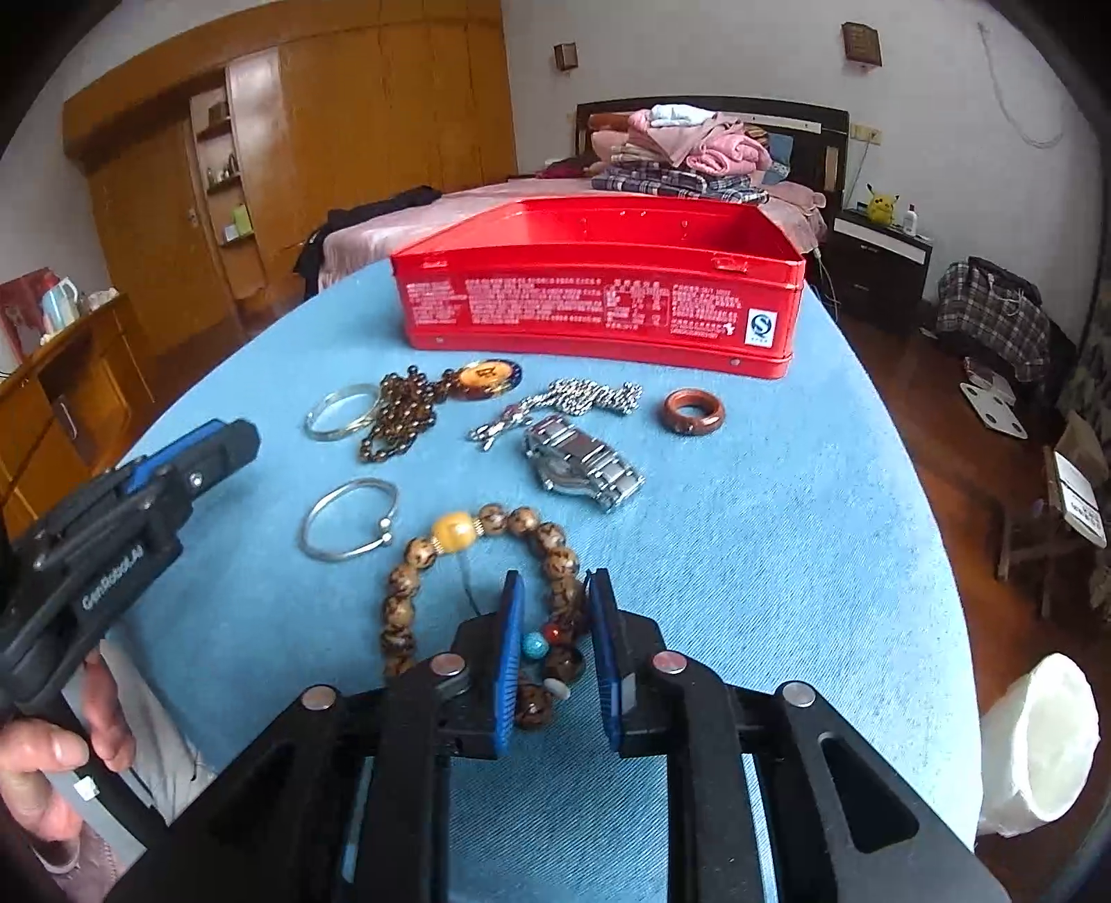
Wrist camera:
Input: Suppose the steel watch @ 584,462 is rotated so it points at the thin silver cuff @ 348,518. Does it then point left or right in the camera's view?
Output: Left.
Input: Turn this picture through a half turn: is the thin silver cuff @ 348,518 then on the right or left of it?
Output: Right.
